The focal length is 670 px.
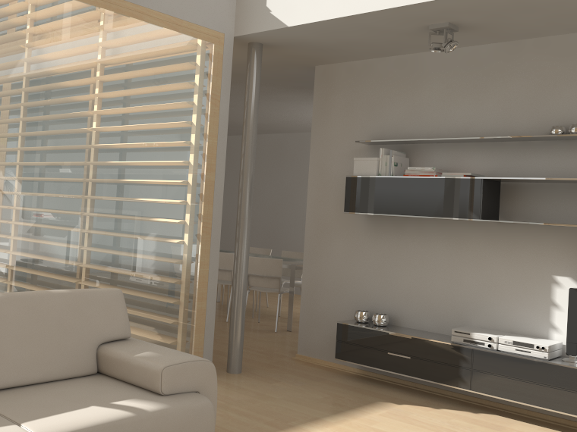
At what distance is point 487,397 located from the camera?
16.4 feet

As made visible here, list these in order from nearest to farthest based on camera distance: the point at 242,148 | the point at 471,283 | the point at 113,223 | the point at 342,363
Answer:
1. the point at 113,223
2. the point at 471,283
3. the point at 242,148
4. the point at 342,363

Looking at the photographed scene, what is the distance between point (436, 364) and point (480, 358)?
35 centimetres

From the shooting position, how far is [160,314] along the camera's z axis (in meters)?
4.92

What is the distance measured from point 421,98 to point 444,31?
0.89 m

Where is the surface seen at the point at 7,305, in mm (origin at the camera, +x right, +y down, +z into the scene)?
(-1329, 422, 3201)

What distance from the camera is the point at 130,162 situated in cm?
465

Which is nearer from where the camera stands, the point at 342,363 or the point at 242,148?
the point at 242,148

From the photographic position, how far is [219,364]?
5.74 metres

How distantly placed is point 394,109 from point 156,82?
201 cm

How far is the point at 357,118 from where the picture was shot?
5.85m

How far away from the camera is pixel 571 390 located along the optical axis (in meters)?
4.31

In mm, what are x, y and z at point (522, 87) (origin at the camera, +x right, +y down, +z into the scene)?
(1709, -940, 4891)

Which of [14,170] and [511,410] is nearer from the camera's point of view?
[14,170]

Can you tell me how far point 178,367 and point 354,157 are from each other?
123 inches

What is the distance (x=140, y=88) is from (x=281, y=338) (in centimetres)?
344

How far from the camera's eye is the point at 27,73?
13.3ft

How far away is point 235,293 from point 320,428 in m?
1.57

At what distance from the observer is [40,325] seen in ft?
10.8

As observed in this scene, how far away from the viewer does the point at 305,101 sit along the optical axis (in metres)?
8.14

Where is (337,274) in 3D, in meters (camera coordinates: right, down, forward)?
(0.43, 0.52, 5.93)

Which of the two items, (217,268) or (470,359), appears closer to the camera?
(470,359)

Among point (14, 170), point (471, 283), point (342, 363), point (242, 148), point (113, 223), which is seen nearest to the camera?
point (14, 170)
